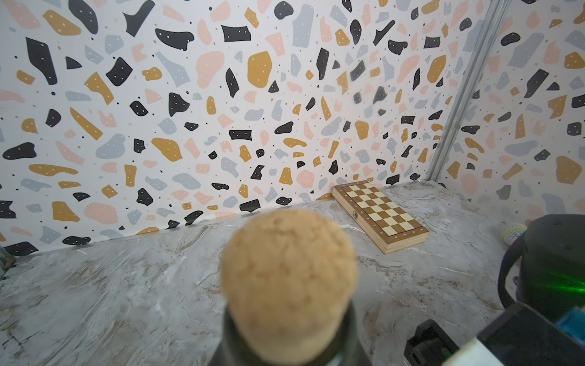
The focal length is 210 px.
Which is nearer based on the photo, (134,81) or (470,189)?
(134,81)

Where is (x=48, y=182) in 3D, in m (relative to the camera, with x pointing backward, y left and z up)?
(-0.417, 0.478, 0.001)

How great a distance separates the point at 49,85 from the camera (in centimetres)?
36.1

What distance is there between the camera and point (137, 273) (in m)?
0.41

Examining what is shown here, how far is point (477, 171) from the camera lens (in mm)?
674

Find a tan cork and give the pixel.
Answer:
(289,281)

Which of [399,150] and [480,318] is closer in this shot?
[480,318]

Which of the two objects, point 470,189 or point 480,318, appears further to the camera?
point 470,189

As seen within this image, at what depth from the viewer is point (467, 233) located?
0.55m

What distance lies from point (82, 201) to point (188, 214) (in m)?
0.21

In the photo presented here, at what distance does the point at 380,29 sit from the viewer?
512 mm

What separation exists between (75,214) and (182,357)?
1.270ft

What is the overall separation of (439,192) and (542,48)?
1.289ft

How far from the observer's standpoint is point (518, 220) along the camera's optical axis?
59.4cm

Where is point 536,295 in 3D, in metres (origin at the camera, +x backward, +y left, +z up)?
(-0.142, -0.163, -0.070)

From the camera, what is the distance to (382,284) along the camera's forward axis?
0.42 meters

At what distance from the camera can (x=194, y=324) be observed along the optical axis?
341 mm

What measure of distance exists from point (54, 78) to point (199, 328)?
456 millimetres
